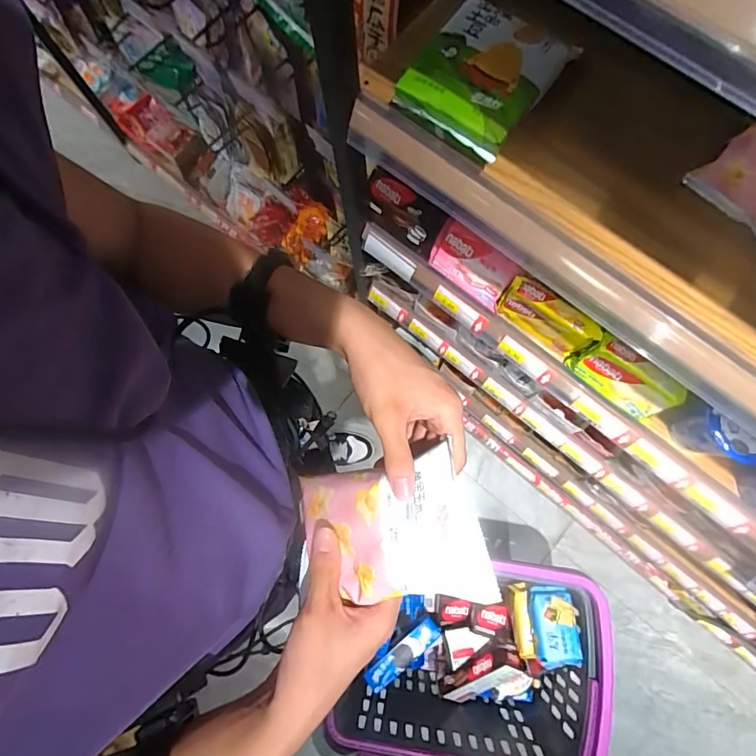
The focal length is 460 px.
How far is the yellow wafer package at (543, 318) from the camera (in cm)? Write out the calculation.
Edge pixels: (506, 288), (588, 348)
Real span ≈ 14.0 cm
Span in the image = √((588 − 506)² + (348 − 288)²) = 102 px
Distance = focal length × real span ÷ span in the image = 460 × 14.0 ÷ 102 = 63.1 cm
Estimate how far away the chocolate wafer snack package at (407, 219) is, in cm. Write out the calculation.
Edge pixels: (368, 179), (440, 231)
Real span ≈ 13.3 cm
Span in the image = √((440 − 368)² + (231 − 179)²) = 89 px
Distance = focal length × real span ÷ span in the image = 460 × 13.3 ÷ 89 = 68.7 cm
